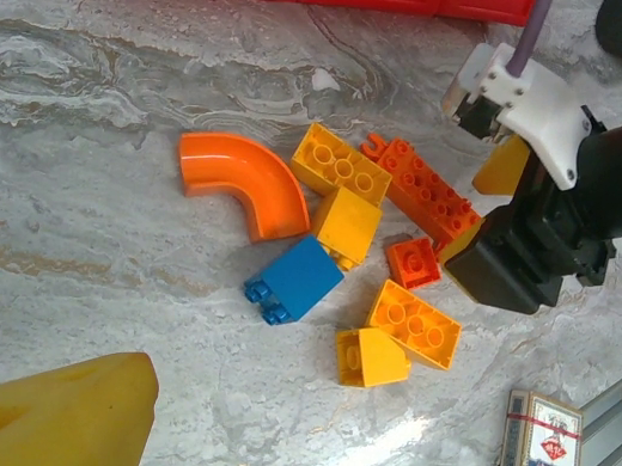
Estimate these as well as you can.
How far should you strafe to line up with the blue brick at pixel (294, 283), in cm?
left by 5 centimetres
Measured only along the gripper's pointing direction, how far away from the fingertips is the blue brick at pixel (294, 283), in cm?
approximately 14 centimetres
